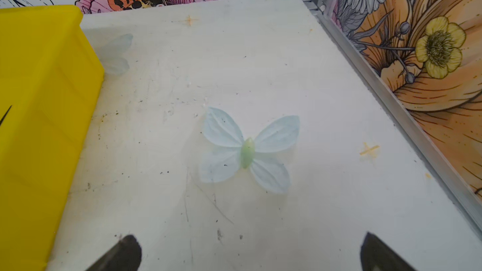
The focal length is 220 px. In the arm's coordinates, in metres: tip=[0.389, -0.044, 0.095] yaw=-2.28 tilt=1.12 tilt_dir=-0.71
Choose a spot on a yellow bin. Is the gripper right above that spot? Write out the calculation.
Yellow bin: at (18, 58)
Spot straight below the gripper: (246, 269)
Gap right in the image ≈ -0.251 m
Gap up in the image ≈ 0.182 m
Image right, in the arm's axes = (cos(yaw), sin(yaw)) = (cos(-2.28), sin(-2.28)) = (-0.651, -0.759)
Image up, in the arm's axes = (-sin(yaw), cos(yaw)) = (0.759, -0.651)
Move = gap right × image right + gap up × image up = -0.251 × (-0.651, -0.759) + 0.182 × (0.759, -0.651) = (0.302, 0.072) m
Target = tip + move = (0.389, -0.044) + (0.302, 0.072) = (0.691, 0.028) m
Length of the move = √(0.302² + 0.072²) = 0.310 m
Lined up (within 0.02 m)? 0.310 ≥ 0.02, so no
